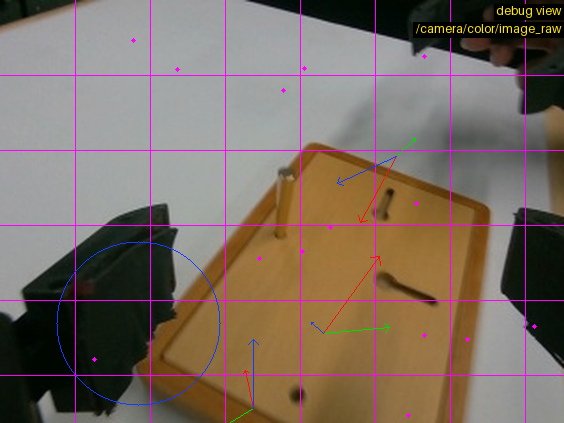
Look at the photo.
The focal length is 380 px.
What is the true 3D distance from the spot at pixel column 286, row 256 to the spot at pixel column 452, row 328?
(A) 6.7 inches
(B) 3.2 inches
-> B
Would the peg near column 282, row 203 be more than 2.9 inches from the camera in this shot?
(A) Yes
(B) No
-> A
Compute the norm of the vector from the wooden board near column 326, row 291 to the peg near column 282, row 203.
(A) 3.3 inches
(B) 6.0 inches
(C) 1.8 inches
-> C
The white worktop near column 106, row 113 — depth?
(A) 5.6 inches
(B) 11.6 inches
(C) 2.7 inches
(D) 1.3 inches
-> B
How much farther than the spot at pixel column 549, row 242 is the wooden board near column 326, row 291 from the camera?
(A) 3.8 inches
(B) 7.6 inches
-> A
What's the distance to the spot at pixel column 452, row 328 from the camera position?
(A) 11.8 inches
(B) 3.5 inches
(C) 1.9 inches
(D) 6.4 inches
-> D
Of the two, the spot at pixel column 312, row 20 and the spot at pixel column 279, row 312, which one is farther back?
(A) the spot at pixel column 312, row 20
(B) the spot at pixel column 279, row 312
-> A
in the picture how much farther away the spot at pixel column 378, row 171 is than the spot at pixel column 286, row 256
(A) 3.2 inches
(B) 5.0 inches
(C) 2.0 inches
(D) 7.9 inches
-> C
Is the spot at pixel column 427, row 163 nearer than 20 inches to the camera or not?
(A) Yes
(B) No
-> A
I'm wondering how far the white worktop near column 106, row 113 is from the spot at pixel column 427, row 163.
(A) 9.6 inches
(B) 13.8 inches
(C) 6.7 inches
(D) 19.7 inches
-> A
